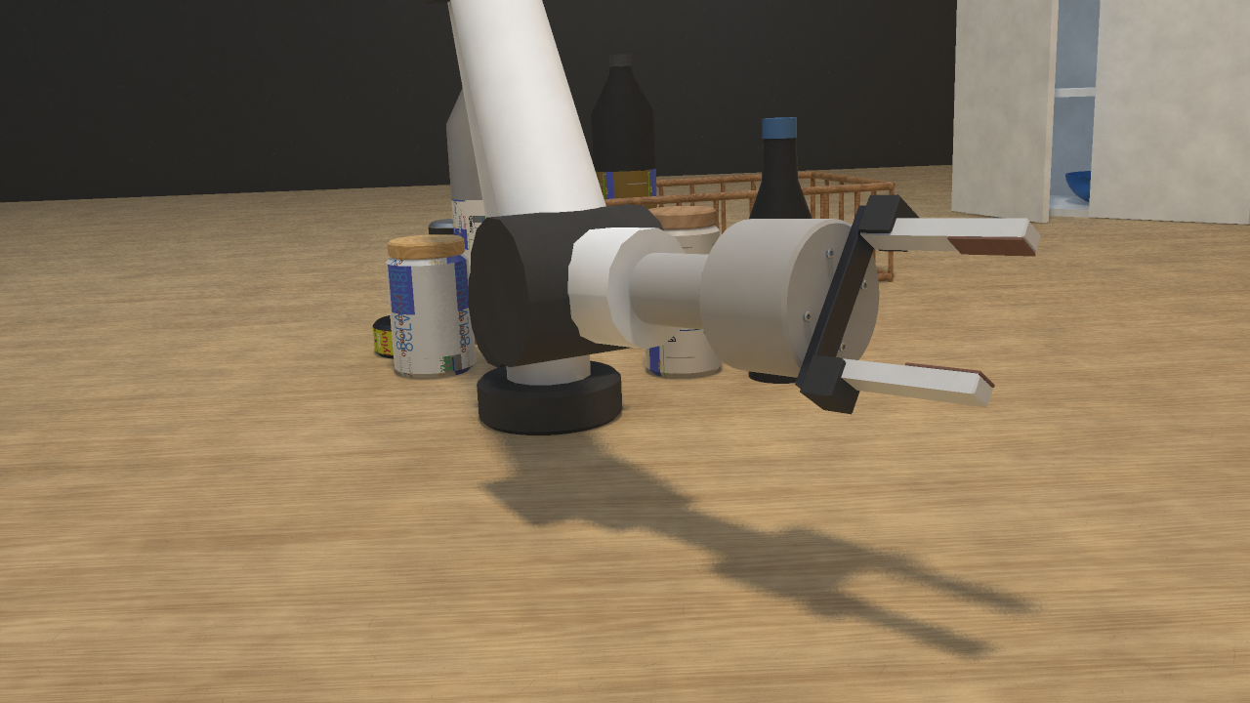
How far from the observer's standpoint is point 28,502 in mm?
761

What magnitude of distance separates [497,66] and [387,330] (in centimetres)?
44.1

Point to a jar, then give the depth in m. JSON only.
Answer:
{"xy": [430, 306], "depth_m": 1.040}

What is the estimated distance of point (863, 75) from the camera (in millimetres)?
3541

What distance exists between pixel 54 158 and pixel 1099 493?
3626 millimetres

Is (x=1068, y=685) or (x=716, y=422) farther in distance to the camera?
(x=716, y=422)

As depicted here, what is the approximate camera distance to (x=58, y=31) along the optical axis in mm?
3472

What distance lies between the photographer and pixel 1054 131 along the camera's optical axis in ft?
7.74

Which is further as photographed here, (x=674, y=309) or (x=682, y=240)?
(x=682, y=240)

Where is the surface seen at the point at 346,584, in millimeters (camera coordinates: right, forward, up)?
(-153, 610, -127)

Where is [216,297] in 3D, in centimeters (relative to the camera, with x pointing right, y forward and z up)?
(-57.8, 157.8, 7.7)

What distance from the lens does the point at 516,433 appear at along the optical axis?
870 millimetres

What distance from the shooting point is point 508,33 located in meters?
0.78

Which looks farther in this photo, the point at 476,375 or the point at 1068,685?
the point at 476,375

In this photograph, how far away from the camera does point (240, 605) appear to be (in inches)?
23.18

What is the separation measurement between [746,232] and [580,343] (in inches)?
5.84

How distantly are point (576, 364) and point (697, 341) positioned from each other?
0.17m

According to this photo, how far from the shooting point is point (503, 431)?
2.877ft
